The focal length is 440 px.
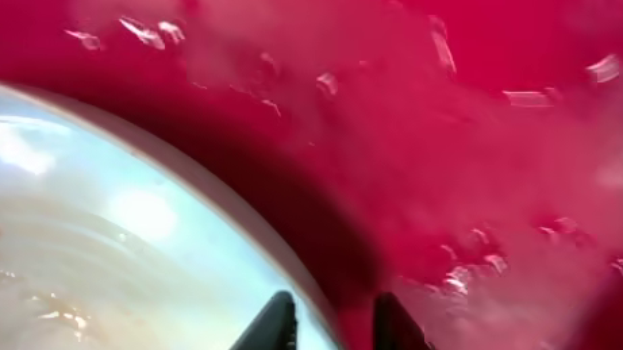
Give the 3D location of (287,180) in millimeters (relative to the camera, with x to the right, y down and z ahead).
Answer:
(-5, 1, 96)

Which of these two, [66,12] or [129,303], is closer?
[66,12]

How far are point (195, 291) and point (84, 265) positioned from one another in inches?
1.11

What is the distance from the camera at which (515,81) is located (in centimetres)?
7.7

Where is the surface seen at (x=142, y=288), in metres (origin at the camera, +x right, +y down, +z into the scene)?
(-0.040, 0.027, 0.109)

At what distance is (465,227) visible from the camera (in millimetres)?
91

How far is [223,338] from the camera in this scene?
110mm

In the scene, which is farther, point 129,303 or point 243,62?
point 129,303

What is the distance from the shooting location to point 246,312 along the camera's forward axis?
4.14 inches

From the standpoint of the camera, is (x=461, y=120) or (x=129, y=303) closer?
(x=461, y=120)

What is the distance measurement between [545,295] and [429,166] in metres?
0.040

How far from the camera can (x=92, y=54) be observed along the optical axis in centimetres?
9.3

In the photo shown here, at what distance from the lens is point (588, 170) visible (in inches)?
3.19

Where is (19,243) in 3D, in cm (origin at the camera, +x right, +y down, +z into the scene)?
(-7.1, 1.7, 11.1)

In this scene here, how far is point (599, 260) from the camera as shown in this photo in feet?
0.290

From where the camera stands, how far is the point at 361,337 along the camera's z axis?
10.9 cm

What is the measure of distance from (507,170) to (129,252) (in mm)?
85

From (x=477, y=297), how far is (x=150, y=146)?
0.079 metres

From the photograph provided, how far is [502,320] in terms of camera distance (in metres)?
0.099

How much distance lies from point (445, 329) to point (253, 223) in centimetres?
5.1
